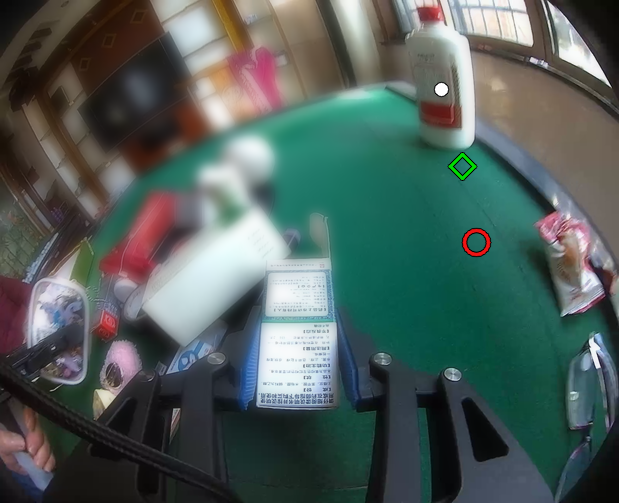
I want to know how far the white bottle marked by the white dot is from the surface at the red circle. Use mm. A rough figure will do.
Measured in 3D, the distance from the white bottle marked by the white dot to the surface at the red circle is 173 millimetres.

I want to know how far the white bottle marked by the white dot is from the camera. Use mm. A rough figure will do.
The camera is separated from the white bottle marked by the white dot by 175 millimetres.

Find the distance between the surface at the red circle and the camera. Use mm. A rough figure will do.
From the lens, the surface at the red circle is about 143 millimetres away.

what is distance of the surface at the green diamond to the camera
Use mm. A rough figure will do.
The image puts the surface at the green diamond at a depth of 201 millimetres.

